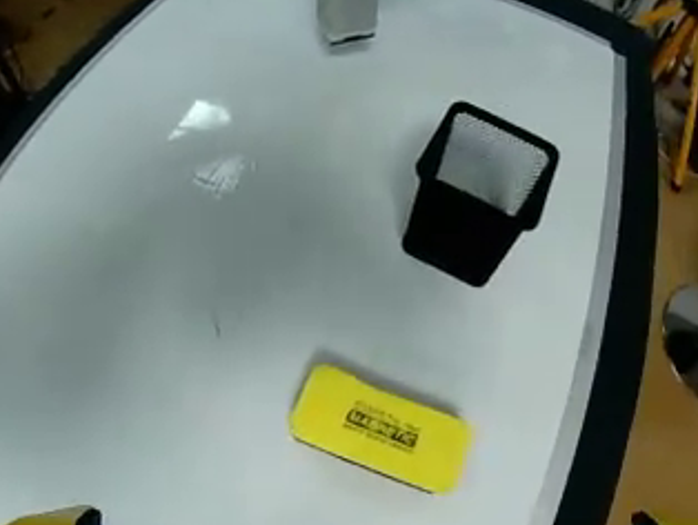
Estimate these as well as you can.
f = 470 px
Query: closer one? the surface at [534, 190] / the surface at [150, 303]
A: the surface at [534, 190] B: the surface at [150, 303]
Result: A
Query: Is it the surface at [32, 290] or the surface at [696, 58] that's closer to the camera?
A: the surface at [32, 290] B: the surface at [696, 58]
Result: A
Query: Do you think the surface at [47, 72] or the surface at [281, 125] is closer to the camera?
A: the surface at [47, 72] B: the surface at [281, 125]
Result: B
